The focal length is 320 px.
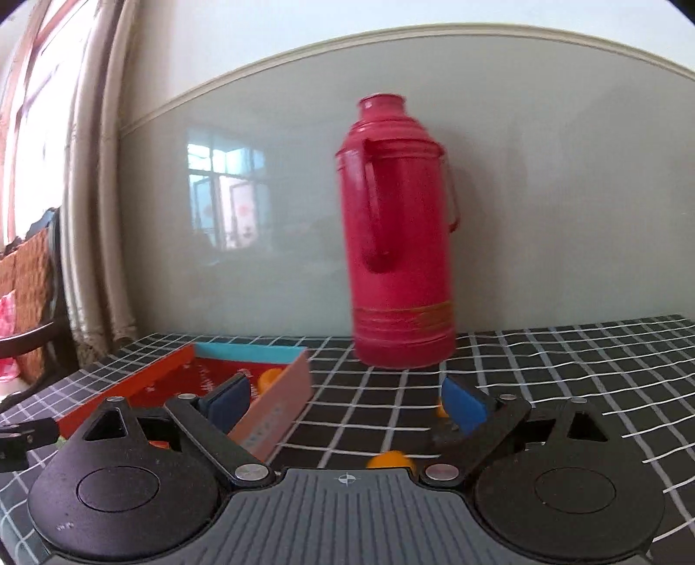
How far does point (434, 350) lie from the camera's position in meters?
0.41

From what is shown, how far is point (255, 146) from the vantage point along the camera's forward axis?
56.7cm

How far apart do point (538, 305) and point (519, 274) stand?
65mm

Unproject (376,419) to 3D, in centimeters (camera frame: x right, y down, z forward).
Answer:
(3.2, 11.7, 30.5)

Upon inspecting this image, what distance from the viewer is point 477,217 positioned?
0.49 metres

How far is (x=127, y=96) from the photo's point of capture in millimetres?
647

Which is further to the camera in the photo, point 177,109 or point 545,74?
point 177,109

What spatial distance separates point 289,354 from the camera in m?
0.36

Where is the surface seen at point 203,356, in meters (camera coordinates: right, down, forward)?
(-0.188, 0.074, 0.399)

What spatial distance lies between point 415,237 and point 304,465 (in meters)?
0.28

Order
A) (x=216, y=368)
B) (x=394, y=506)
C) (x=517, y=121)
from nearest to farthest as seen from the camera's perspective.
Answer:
1. (x=394, y=506)
2. (x=216, y=368)
3. (x=517, y=121)

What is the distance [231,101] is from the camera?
560 millimetres

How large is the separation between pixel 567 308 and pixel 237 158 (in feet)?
2.23

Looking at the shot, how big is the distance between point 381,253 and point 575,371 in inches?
11.16

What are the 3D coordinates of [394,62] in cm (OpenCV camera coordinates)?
(8.9, -42.4, 46.3)

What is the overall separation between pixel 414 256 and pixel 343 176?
0.14 m

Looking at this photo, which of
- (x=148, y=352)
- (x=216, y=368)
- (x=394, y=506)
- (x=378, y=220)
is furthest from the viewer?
(x=148, y=352)

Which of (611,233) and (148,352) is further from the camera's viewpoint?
(148,352)

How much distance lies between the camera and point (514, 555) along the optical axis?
3.2 centimetres

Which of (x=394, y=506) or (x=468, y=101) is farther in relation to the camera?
(x=468, y=101)

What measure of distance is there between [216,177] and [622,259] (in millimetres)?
807

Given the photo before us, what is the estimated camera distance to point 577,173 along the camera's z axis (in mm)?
418

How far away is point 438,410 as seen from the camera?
0.30 m
